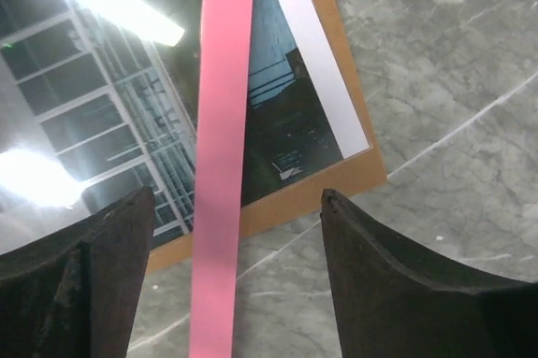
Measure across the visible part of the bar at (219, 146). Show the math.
Real span ≈ 2.0 cm
Endpoints: (197, 146), (244, 148)
Span in the image = √((244 - 197)² + (148 - 146)²) = 47 px
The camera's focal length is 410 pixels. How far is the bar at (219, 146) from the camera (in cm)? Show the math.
Depth = focal length × real span / span in the image = 410 × 2.0 / 47 = 17.4 cm
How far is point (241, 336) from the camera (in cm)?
22.0
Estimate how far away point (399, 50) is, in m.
0.204
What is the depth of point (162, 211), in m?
0.197
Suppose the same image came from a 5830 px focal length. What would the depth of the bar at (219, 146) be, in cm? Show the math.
Depth = focal length × real span / span in the image = 5830 × 2.0 / 47 = 248.1 cm
